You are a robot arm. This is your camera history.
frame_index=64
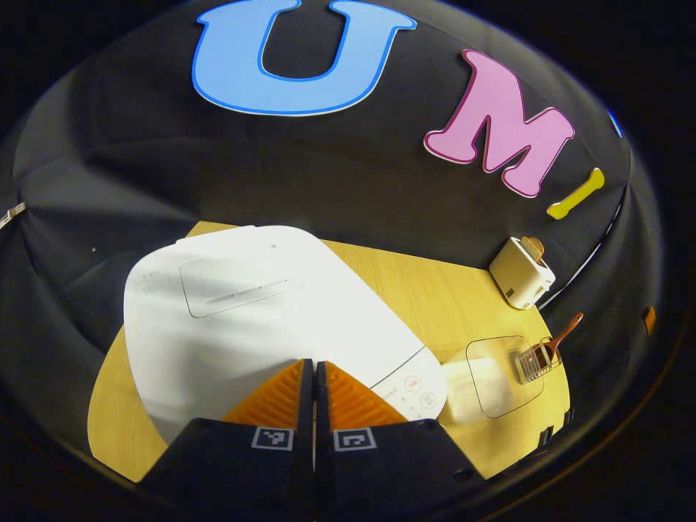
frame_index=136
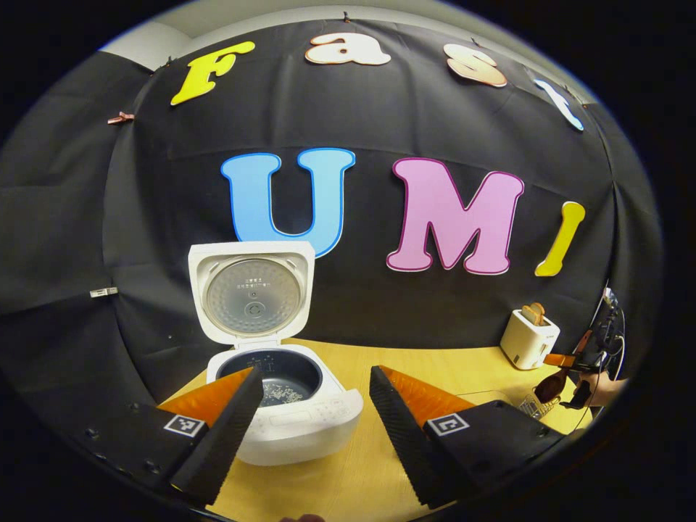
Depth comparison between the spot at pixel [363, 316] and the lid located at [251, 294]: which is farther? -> the spot at pixel [363, 316]
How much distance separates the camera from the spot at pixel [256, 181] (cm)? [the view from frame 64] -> about 40.6 cm
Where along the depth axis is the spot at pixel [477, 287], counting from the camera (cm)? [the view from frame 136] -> about 60.1 cm
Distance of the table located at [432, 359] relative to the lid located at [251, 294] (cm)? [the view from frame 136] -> about 60.6 cm
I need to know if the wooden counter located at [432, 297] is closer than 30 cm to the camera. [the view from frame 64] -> no
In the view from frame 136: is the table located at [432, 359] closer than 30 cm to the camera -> no
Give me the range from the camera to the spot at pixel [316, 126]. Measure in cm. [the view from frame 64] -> about 31.6 cm
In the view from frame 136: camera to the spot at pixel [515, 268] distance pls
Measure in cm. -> about 55.9 cm
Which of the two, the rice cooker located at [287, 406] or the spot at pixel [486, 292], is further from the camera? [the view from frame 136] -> the spot at pixel [486, 292]
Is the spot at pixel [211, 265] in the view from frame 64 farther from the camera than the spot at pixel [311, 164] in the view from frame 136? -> no
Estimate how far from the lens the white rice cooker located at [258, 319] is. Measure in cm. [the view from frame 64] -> about 18.0 cm
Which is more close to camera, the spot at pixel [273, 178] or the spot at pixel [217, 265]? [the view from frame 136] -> the spot at pixel [217, 265]
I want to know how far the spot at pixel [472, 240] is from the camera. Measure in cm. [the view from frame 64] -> about 60.5 cm
